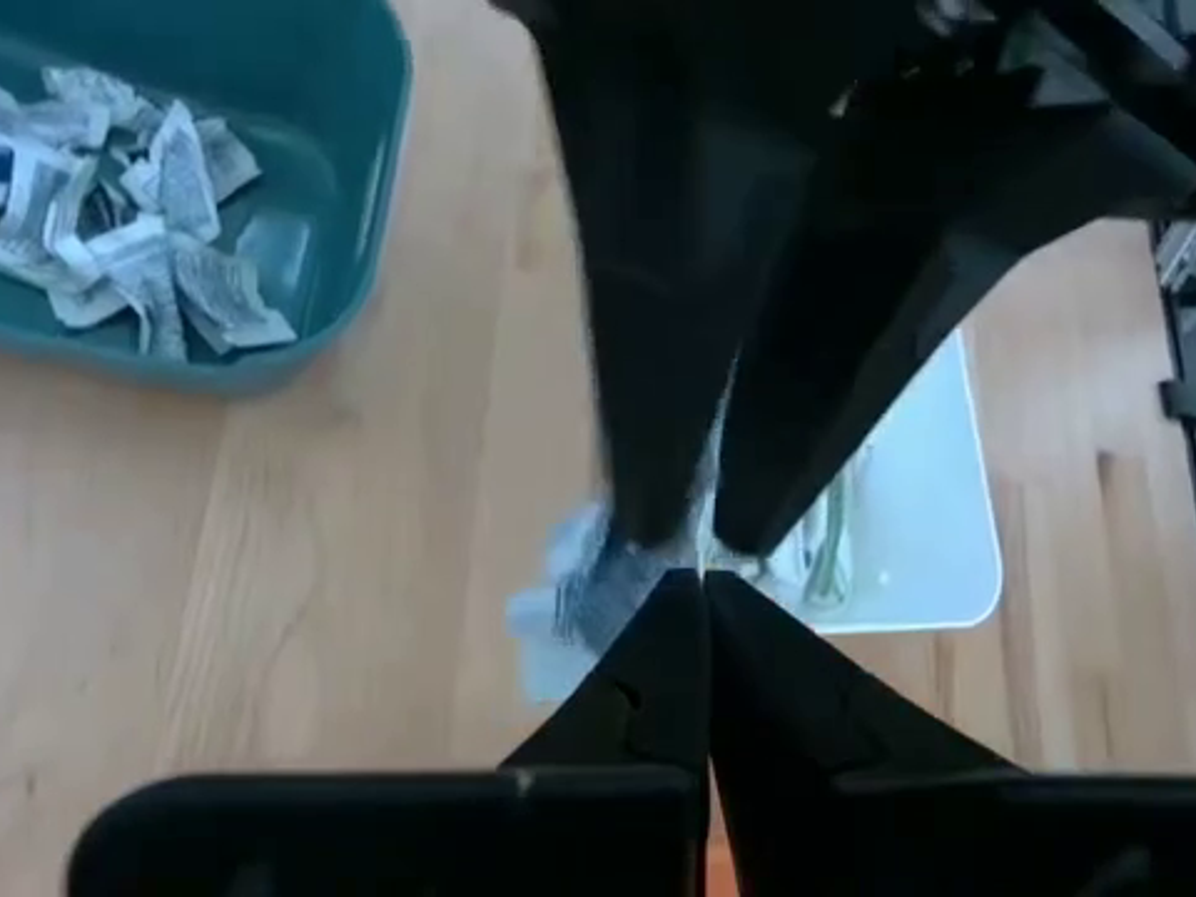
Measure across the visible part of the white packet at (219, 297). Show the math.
Real span ≈ 2.7 cm
Endpoints: (190, 316), (255, 275)
Span in the image = √((255 - 190)² + (316 - 275)²) = 77 px
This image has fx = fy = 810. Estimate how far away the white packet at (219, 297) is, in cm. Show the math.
Depth = focal length · real span / span in the image = 810 · 2.7 / 77 = 28.4 cm
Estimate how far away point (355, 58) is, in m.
0.276
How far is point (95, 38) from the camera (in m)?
0.277
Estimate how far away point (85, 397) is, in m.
0.264
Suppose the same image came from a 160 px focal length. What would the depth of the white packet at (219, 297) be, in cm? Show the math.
Depth = focal length · real span / span in the image = 160 · 2.7 / 77 = 5.6 cm
